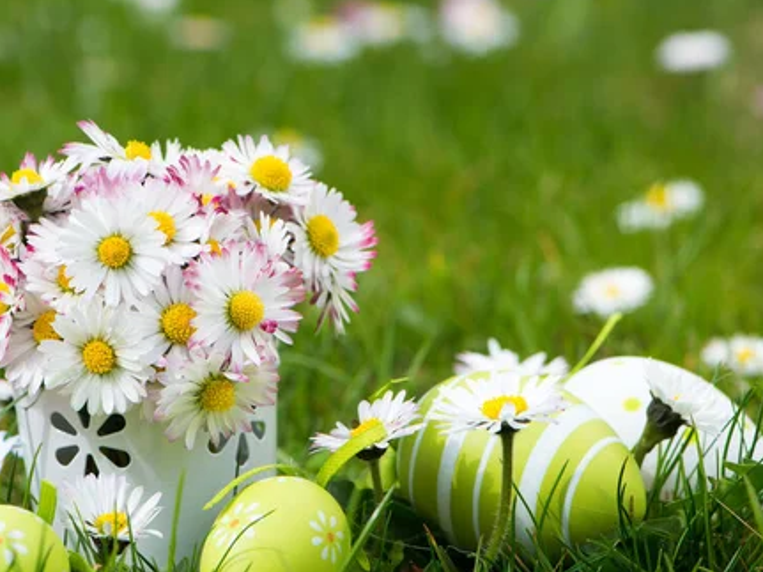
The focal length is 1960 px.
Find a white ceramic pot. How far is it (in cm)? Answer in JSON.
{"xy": [140, 463], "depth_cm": 42.2}
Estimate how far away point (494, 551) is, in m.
0.417
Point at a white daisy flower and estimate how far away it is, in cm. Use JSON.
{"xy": [331, 252], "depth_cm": 42.7}
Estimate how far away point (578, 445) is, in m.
0.425
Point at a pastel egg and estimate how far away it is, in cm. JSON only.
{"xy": [544, 479], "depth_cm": 42.3}
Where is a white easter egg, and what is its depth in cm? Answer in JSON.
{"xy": [629, 424], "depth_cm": 45.1}
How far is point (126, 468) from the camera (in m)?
0.423
